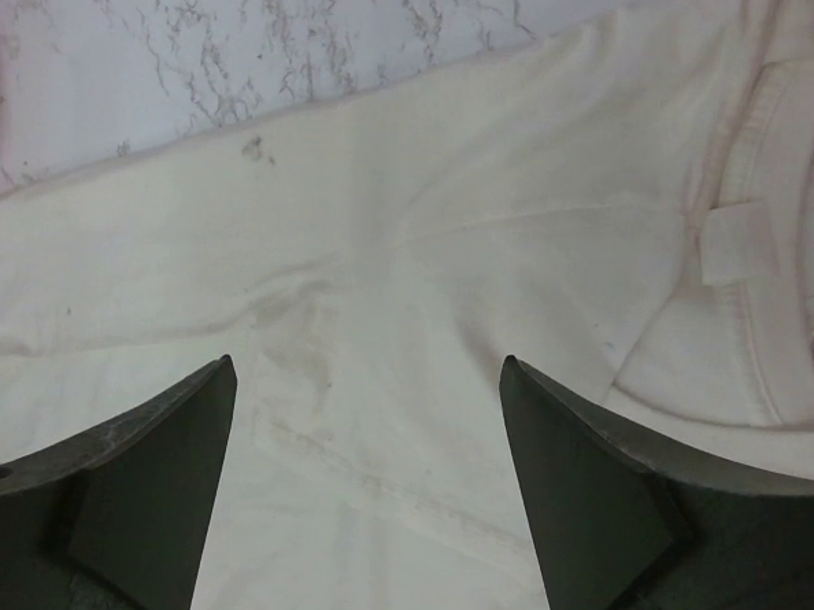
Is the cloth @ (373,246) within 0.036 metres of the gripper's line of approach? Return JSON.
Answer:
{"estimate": false}
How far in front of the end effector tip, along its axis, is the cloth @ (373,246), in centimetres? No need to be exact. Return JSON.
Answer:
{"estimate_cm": 13}
